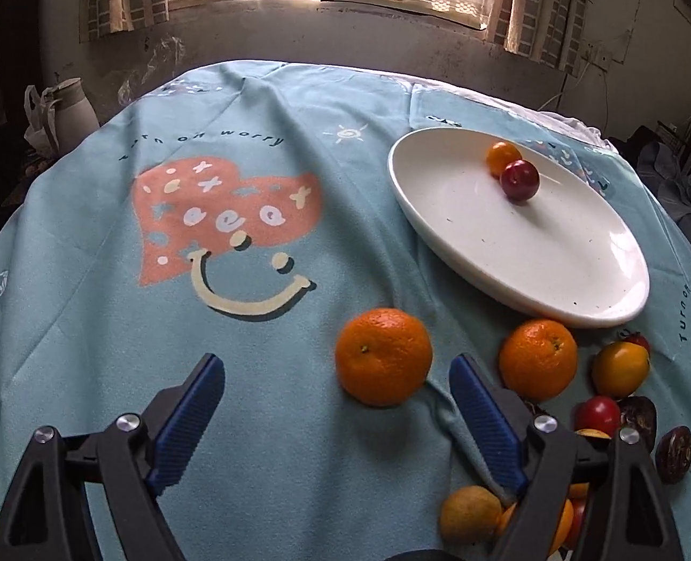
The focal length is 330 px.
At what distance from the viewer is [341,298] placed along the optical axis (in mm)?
182

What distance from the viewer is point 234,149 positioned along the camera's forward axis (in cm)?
27.1

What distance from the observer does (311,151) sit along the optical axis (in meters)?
0.246

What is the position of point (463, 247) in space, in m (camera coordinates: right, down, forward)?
(0.084, -0.023, 0.222)

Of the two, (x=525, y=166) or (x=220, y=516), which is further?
(x=525, y=166)

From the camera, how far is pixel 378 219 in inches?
8.02

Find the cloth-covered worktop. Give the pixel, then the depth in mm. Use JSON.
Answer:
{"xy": [256, 410], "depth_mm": 137}

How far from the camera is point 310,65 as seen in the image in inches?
20.26

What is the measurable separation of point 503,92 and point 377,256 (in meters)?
1.108

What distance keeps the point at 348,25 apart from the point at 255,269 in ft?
3.206

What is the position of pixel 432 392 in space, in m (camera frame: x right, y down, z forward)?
(0.043, 0.055, 0.152)

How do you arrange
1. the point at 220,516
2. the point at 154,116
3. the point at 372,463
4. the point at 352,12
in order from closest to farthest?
1. the point at 220,516
2. the point at 372,463
3. the point at 154,116
4. the point at 352,12

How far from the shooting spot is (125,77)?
30.34 inches

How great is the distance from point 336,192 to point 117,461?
7.71 inches

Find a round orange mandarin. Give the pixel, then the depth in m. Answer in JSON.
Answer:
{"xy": [384, 356], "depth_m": 0.133}

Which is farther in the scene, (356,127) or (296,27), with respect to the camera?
(296,27)

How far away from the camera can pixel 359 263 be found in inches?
7.65

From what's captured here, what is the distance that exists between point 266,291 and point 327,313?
3.6cm

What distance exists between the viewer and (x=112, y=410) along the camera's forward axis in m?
0.118
